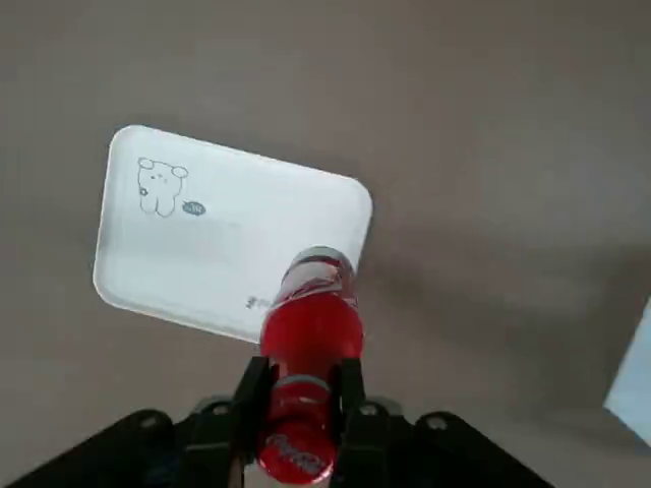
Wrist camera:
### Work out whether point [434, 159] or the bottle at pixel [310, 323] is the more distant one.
point [434, 159]

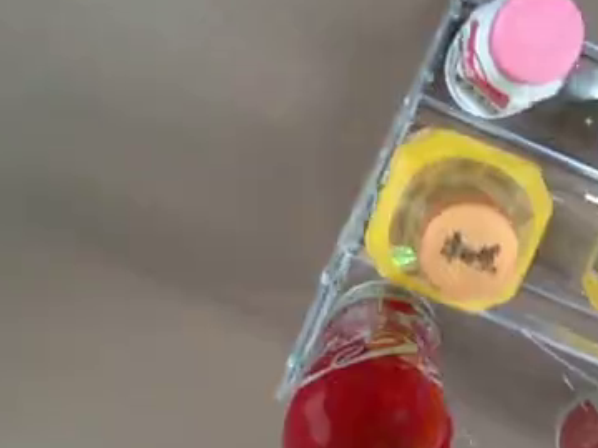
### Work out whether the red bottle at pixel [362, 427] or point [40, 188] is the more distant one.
point [40, 188]

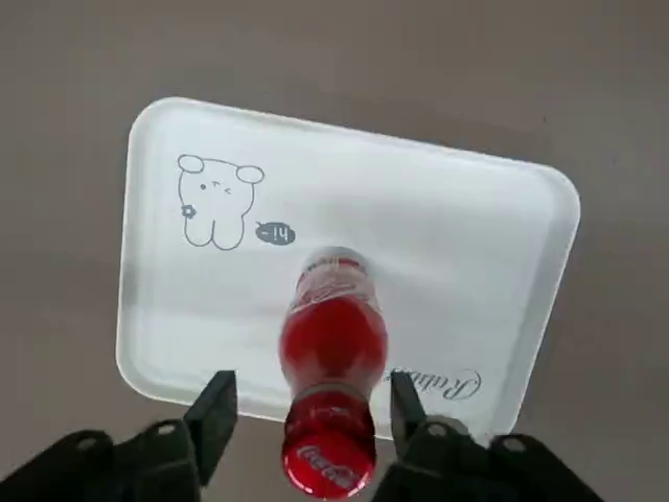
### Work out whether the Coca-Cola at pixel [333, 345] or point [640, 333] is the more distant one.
point [640, 333]

